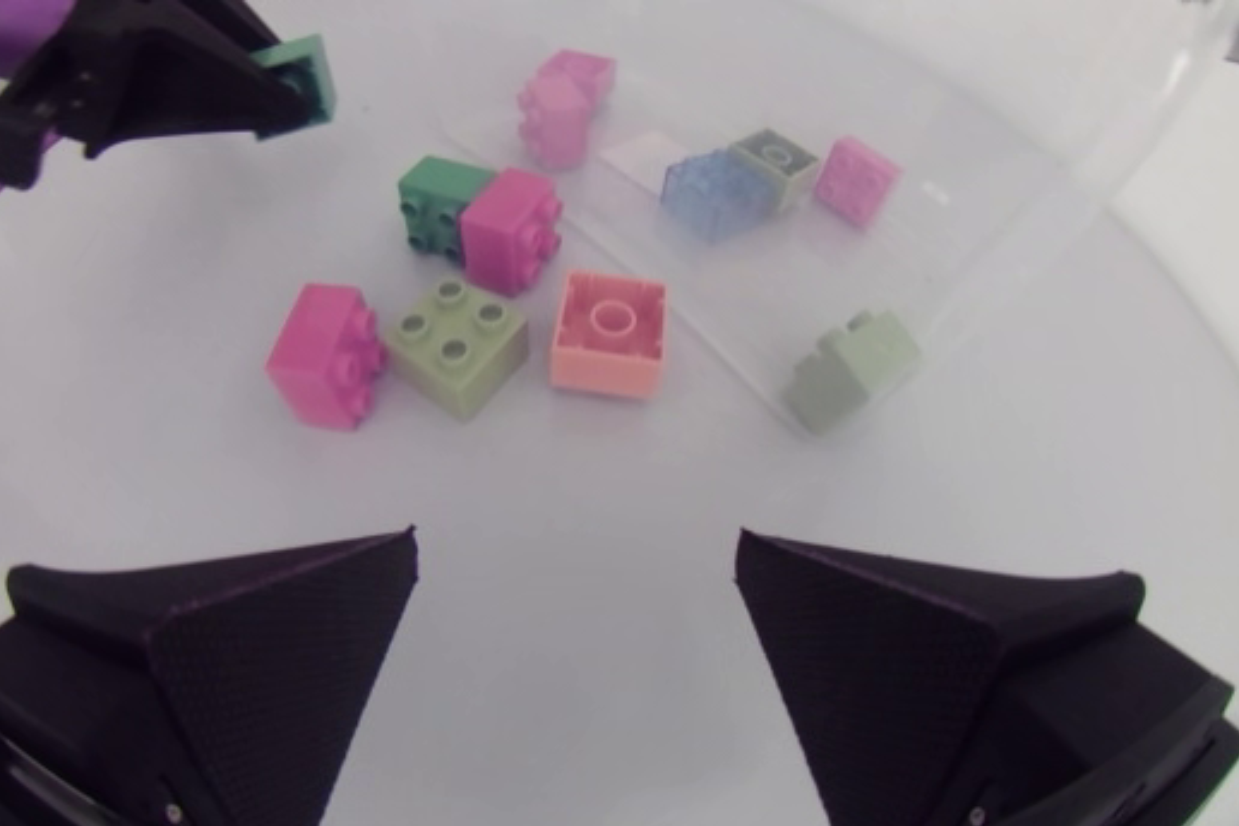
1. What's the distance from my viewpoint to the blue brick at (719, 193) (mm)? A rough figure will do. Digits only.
195
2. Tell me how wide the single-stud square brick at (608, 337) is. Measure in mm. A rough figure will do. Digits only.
31
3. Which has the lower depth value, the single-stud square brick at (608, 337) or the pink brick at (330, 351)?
pink brick
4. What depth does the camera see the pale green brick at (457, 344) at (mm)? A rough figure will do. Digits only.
150
